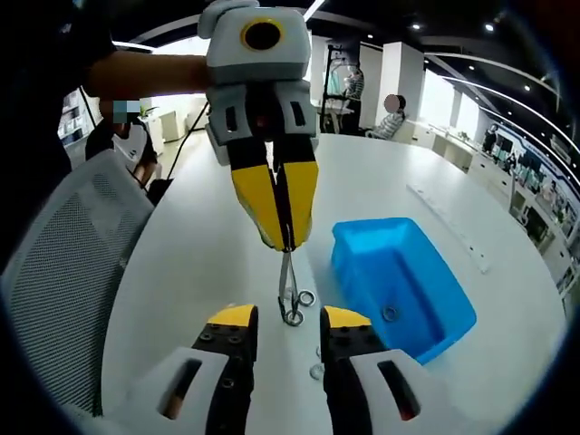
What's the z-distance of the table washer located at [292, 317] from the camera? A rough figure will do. approx. 0.17 meters
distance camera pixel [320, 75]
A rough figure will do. approx. 2.85 meters
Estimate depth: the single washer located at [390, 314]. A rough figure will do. approx. 0.17 meters
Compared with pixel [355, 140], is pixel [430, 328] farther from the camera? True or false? false
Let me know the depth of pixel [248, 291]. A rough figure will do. approx. 0.20 meters
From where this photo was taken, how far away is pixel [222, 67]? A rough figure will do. approx. 0.10 meters
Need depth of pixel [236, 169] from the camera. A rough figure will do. approx. 0.10 meters
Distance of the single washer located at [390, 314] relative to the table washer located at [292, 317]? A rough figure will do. approx. 0.11 meters
